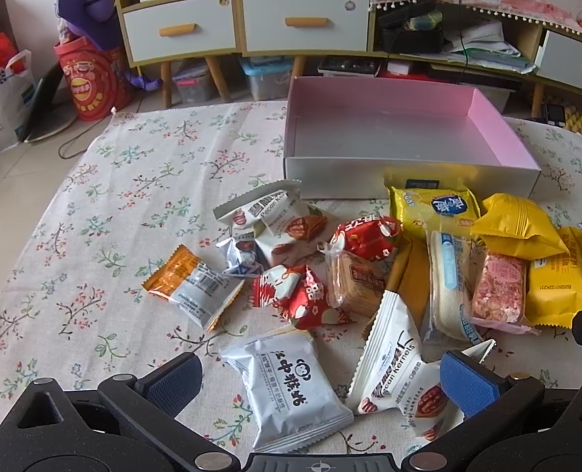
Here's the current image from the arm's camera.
Prompt: Find the distance between the pink box at (x=498, y=124) and the white monkey packet at (x=291, y=391). (Unit: mm) Digits only.
Response: 369

Prompt: Find the distance between point (x=514, y=391) and point (x=174, y=405). (Unit: mm) Digits only.
Response: 101

Prompt: Find the distance between point (x=195, y=368) and point (x=37, y=203). (Unit: mm) Digits only.
Response: 1107

Prompt: Find the distance between point (x=252, y=31) and point (x=93, y=236). (Unit: mm) Digits only.
Response: 864

